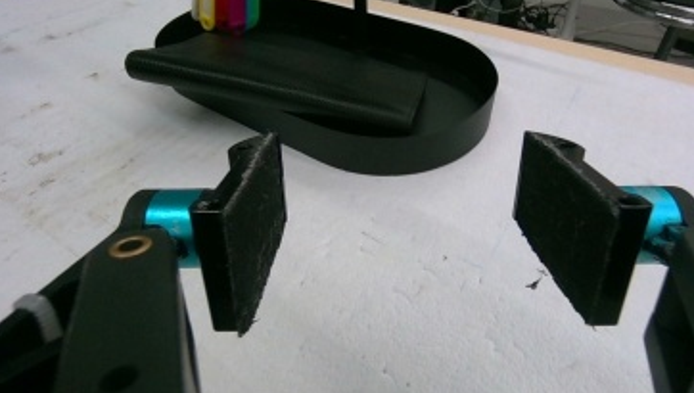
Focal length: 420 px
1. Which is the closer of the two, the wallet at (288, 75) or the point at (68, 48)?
wallet at (288, 75)
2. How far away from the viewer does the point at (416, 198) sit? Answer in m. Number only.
0.243
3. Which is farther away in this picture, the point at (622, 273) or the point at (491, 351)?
point at (491, 351)
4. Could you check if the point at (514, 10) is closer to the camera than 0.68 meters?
no
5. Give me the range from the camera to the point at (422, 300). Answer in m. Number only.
0.196
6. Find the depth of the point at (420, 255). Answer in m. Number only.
0.214
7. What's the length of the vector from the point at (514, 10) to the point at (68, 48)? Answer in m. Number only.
1.704
